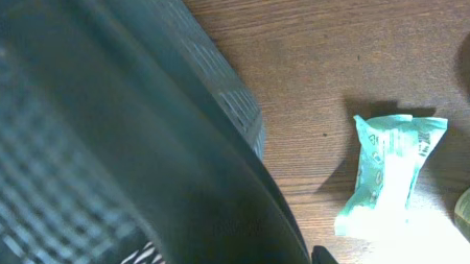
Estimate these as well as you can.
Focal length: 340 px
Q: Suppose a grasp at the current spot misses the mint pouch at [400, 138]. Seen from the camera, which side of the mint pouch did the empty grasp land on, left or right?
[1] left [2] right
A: [1] left
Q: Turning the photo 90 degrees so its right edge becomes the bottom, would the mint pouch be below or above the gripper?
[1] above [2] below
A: [2] below
